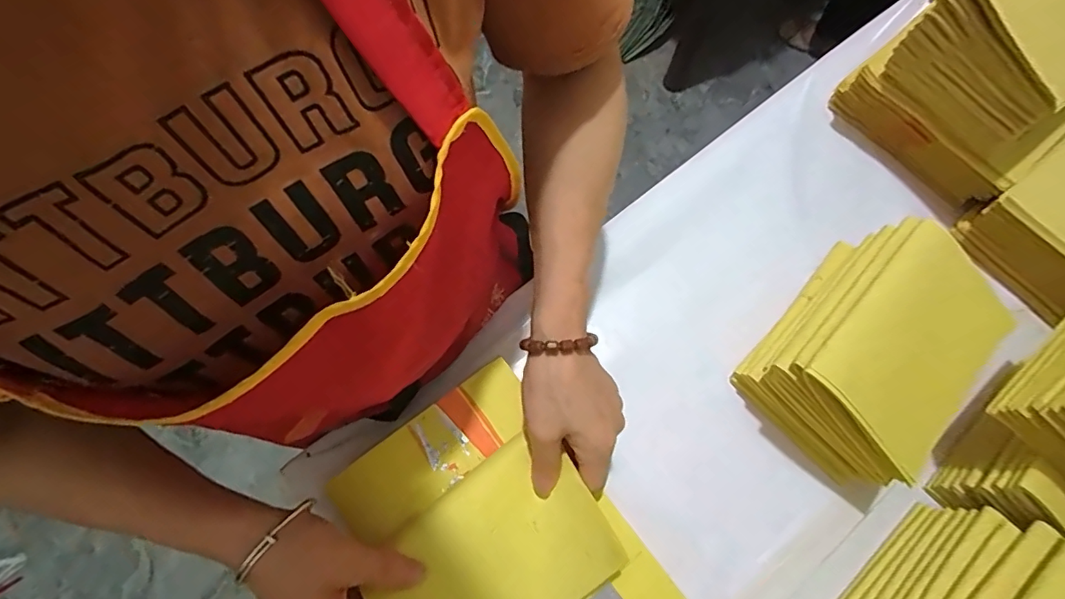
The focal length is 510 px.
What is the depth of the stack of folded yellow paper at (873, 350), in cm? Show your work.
Endpoints: (963, 249), (802, 451)
Actual size ≈ 20.3 cm
Size in pixels = √((963 − 802)² + (451 − 249)²) = 258 px
Distance from the camera = focal length × actual size / size in pixels = 510 × 20.3 / 258 = 40.1 cm
